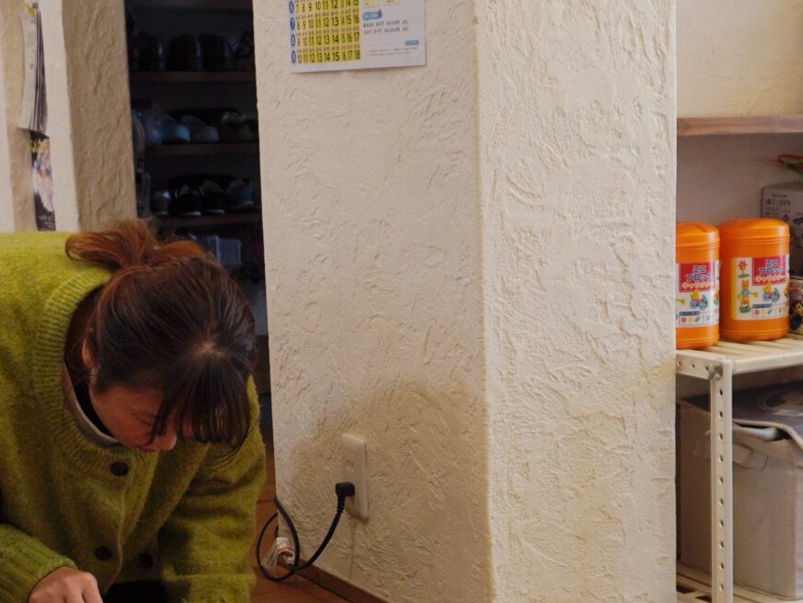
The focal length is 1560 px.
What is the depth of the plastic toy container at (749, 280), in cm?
261.5
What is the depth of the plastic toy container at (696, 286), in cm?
251.6
